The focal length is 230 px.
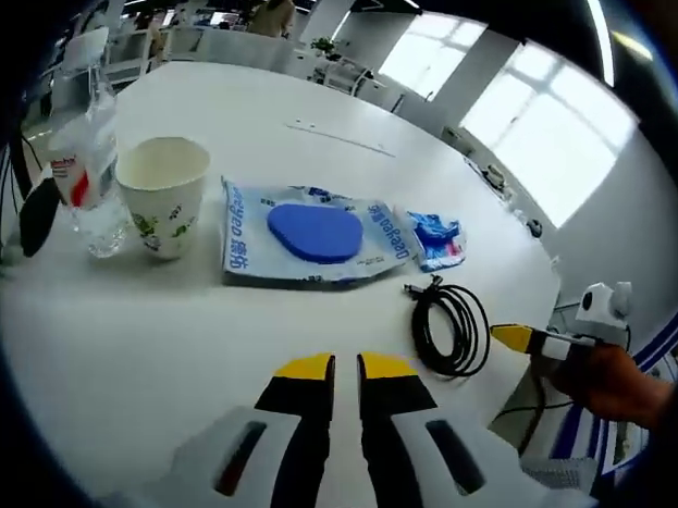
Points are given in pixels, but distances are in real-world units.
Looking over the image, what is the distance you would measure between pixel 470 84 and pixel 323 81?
200.1 cm

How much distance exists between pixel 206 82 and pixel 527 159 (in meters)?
2.77

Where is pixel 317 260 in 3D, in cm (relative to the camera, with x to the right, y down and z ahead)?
(-2.0, 0.6, 21.4)

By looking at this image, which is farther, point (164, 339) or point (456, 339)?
point (456, 339)

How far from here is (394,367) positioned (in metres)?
0.08

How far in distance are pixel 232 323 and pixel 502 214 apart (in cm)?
108.0

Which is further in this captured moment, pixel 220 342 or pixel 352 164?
pixel 352 164

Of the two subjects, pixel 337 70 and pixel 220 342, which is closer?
pixel 220 342

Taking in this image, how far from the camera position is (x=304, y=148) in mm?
353

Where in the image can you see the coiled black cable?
(448, 326)

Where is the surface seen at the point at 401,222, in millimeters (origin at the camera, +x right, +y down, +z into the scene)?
(80, -41, 289)

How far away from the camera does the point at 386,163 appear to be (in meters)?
0.47

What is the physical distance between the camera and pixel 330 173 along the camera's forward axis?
0.34 metres

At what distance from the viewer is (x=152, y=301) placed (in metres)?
0.13

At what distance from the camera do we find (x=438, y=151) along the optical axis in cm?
89.5

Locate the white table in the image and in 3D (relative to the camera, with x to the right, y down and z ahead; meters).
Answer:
[153, 322], at (-0.133, 0.049, 0.120)

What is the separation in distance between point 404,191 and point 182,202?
1.258 feet

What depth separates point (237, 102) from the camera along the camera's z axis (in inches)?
14.82

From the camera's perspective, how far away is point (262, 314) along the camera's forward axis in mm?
167
